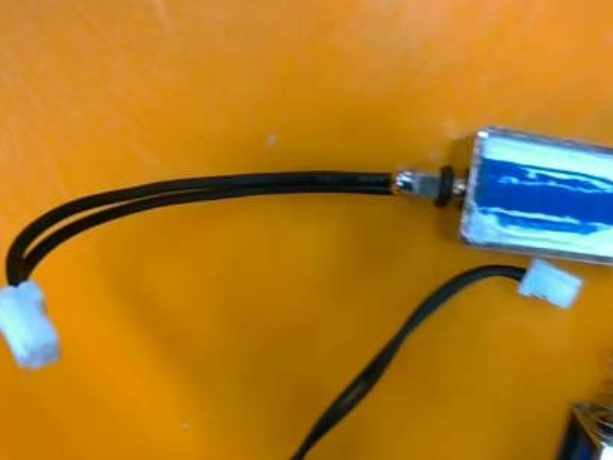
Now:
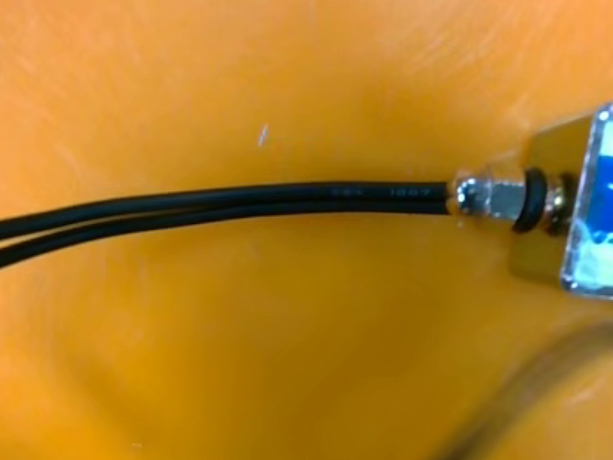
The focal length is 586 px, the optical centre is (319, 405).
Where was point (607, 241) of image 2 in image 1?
[490, 213]
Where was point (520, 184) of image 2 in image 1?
[436, 175]
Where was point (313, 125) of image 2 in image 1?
[305, 132]
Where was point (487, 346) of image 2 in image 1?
[426, 289]
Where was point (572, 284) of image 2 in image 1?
[468, 240]
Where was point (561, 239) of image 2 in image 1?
[461, 211]
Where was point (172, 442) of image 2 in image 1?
[200, 358]
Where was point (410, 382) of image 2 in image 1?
[371, 315]
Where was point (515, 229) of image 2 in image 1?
[436, 205]
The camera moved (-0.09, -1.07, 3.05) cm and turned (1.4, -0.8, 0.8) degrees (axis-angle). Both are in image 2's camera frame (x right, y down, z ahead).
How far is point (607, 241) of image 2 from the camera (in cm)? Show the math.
In image 1: (490, 213)
Lens distortion: small
With the camera's turn undone = (490, 213) rotated by (-1.4, 0.8, -0.8) degrees = (495, 226)
Parallax in x = 495 - 607 = -112 px
Pixels from centre = 495 - 319 = 176 px
Depth = (focal length * move right - pixels from centre * move ahead) / parallax = (586 * (-0.09) - 176 * 3.05) / (-112) = (-52.74 - 536.8) / (-112) = -589.54 / (-112) = 5.3 cm
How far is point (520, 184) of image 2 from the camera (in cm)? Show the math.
In image 1: (436, 175)
Lens distortion: small
With the camera's turn undone = (436, 175) rotated by (-1.4, 0.8, -0.8) degrees = (440, 189)
Parallax in x = 440 - 520 = -80 px
Pixels from centre = 440 - 319 = 121 px
Depth = (focal length * move right - pixels from centre * move ahead) / parallax = (586 * (-0.09) - 121 * 3.05) / (-80) = (-52.74 - 369.05) / (-80) = -421.79 / (-80) = 5.3 cm
